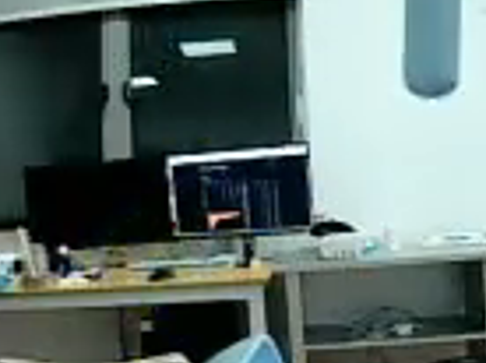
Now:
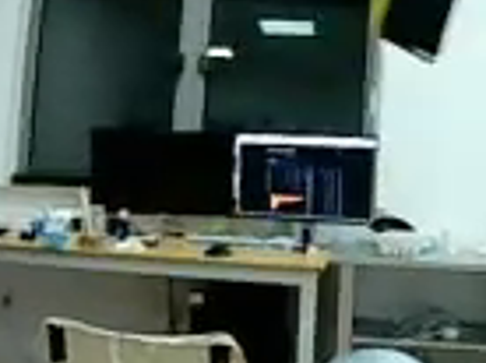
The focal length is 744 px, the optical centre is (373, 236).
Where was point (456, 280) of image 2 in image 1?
[402, 275]
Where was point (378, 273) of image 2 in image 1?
[323, 277]
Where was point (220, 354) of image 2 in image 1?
out of view
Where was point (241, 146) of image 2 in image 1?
[173, 168]
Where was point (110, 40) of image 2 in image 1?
[33, 78]
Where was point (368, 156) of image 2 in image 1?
[300, 163]
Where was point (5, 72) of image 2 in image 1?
out of view
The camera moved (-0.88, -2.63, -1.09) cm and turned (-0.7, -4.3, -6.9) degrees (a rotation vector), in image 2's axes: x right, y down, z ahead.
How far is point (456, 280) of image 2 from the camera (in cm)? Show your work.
Same point in image 1: (402, 275)
Lens distortion: small
With the camera's turn undone = (402, 275) rotated by (0.7, 4.3, 6.9) degrees = (454, 273)
Parallax in y = 273 - 280 = -7 px, too small to triangulate
Depth ≈ 288.0 cm
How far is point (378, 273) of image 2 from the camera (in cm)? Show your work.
Same point in image 1: (323, 277)
Lens distortion: small
With the camera's turn undone = (323, 277) rotated by (0.7, 4.3, 6.9) degrees = (375, 265)
Parallax in y = 265 - 273 = -8 px, too small to triangulate
Depth ≈ 287.5 cm
